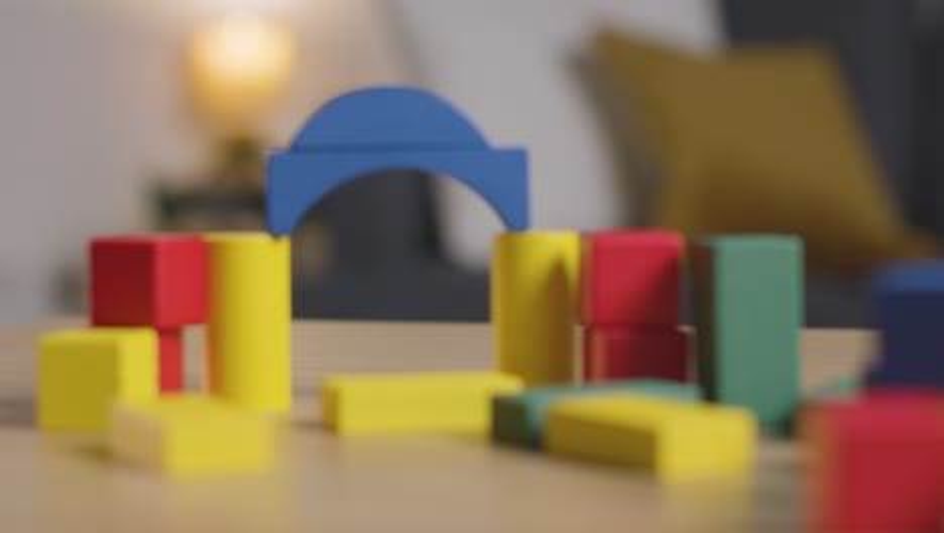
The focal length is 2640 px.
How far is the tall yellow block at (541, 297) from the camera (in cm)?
76.1
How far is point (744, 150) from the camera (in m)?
1.70
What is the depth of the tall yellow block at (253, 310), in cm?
74.9
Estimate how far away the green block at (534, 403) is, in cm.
68.3
